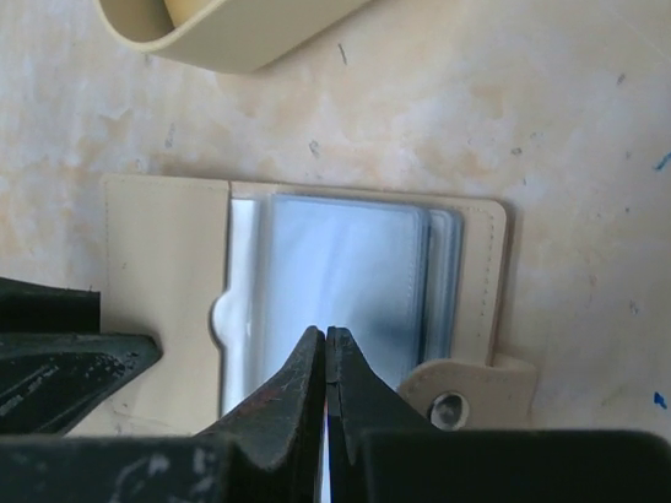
Prompt: Is pixel x=514, y=257 at a shallower depth than pixel x=88, y=52? True or false?
Response: True

Prompt: quick q: pixel x=476, y=417 under 20 cm from the cam? True or false?
Response: True

Prompt: Pixel x=283, y=383 and pixel x=571, y=135: which of them is farther from the lens?
Response: I think pixel x=571, y=135.

Prompt: Give me the depth of pixel x=561, y=371. No need to be exact.
Response: Close to 13 cm.

Prompt: What's the depth of pixel x=571, y=416 in this frame? No need to be exact.
Response: Close to 13 cm.

Prompt: Distance between pixel x=571, y=416 and pixel x=514, y=257 please
No need to be exact.
Response: Close to 4 cm.

